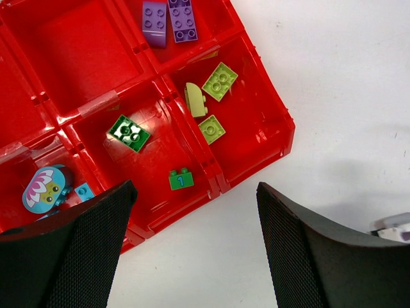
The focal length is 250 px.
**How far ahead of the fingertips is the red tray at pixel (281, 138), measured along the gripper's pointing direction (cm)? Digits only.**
15.8

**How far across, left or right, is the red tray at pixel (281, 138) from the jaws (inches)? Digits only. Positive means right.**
4.4

